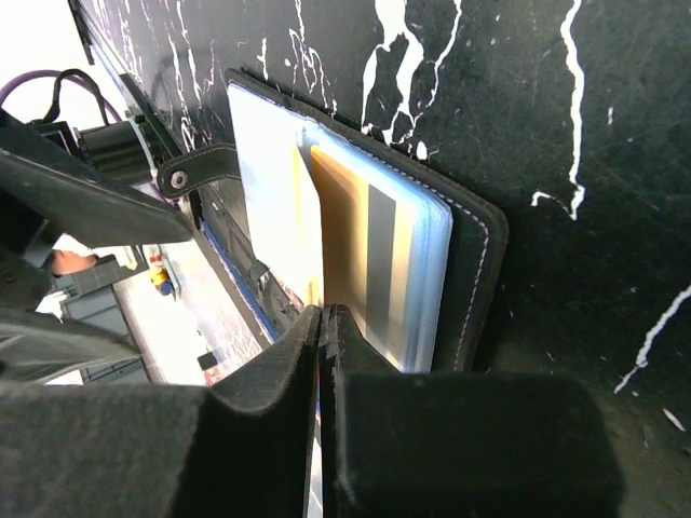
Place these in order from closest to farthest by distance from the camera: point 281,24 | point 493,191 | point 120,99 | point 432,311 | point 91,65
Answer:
point 493,191 → point 432,311 → point 281,24 → point 120,99 → point 91,65

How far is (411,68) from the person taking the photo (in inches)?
4.07

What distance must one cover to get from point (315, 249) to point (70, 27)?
0.658 m

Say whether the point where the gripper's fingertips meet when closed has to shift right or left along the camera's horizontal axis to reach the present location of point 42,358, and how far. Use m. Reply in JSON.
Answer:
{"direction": "left", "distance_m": 0.107}

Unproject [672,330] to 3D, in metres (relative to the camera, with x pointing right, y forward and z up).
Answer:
(0.058, 0.075, -0.012)

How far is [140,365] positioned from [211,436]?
8.253ft

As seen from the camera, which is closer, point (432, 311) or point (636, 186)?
point (636, 186)

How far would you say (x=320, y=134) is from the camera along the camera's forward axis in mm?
138

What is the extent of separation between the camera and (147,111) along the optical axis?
1.311 ft

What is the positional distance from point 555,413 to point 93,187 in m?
0.176

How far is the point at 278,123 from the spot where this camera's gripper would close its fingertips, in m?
0.072

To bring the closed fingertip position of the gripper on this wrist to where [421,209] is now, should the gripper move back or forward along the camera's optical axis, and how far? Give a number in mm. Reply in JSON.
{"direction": "back", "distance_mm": 46}

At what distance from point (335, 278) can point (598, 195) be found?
0.322 feet

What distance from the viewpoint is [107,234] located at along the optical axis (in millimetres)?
185

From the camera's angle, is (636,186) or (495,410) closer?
(495,410)

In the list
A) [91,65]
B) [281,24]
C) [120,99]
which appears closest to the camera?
[281,24]

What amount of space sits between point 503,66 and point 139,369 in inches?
98.55

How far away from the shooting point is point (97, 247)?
0.643 feet

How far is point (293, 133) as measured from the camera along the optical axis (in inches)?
5.84

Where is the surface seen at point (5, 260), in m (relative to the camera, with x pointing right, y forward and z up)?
(-0.148, 0.182, 0.001)

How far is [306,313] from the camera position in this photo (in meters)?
0.137

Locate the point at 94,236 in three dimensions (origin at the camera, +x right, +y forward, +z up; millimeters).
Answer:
(-112, 188, 12)

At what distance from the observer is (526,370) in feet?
0.363

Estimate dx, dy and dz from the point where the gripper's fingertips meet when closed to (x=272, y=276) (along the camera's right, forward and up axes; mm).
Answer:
(-39, 122, 8)

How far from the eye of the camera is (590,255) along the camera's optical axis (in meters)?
0.082

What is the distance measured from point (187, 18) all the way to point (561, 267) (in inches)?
8.92

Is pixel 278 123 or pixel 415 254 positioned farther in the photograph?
pixel 278 123
